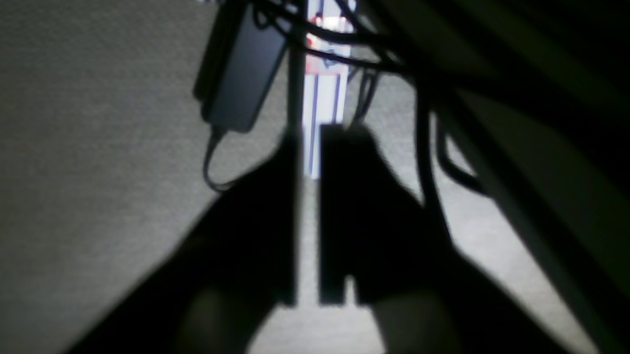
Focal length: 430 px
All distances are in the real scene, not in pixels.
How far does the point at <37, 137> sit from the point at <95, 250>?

25.6 centimeters

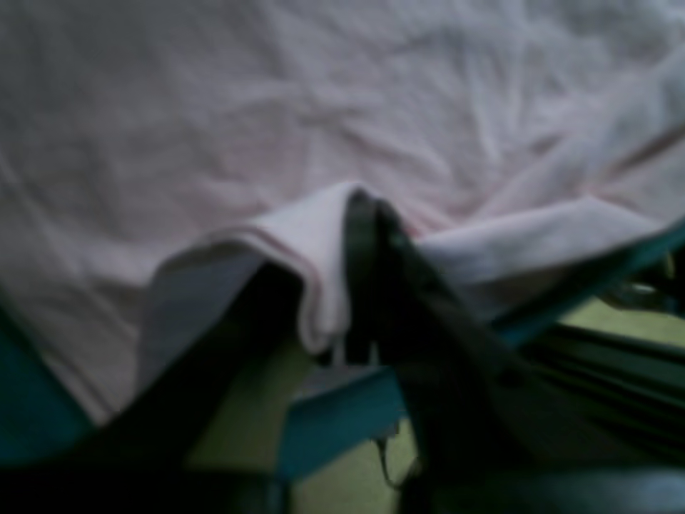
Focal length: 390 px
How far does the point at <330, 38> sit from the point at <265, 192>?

8.2 centimeters

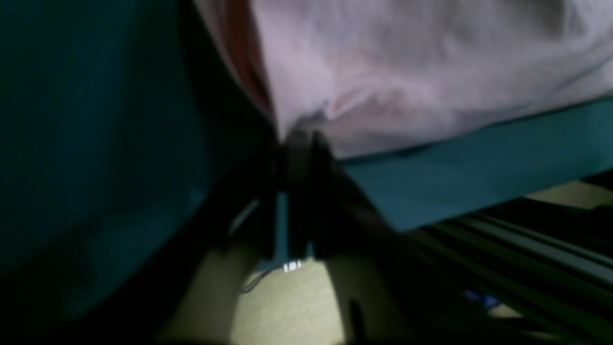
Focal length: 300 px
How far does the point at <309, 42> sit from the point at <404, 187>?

8.6 centimeters

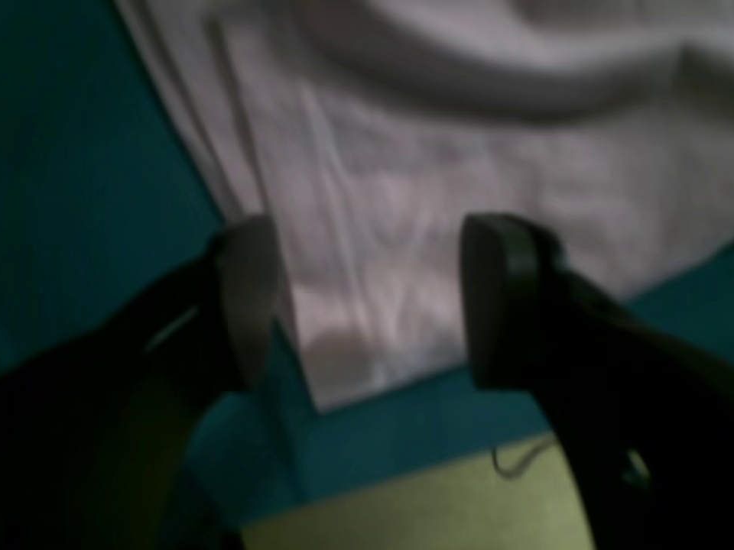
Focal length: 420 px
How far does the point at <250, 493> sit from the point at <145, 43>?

18.9 centimeters

